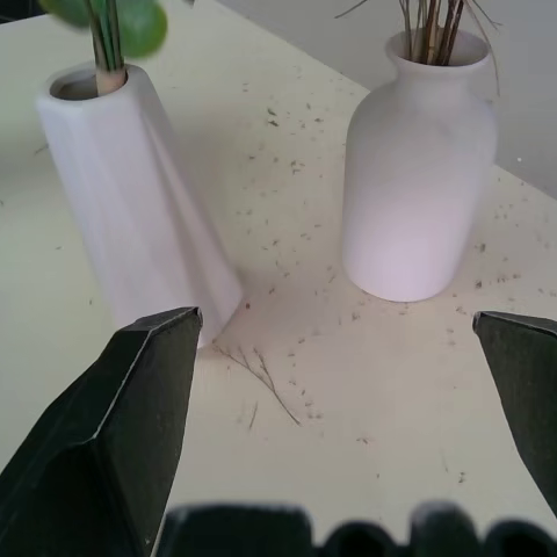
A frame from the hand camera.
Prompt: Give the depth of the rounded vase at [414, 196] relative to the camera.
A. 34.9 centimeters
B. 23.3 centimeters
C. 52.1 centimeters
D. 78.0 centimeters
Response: B

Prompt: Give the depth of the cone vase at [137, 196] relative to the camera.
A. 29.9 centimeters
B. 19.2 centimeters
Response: B

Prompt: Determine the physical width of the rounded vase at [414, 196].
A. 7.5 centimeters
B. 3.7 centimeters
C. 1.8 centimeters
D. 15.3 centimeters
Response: A

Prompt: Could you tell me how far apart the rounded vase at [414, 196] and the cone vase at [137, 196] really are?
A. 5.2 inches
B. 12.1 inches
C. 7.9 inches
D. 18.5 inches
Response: A

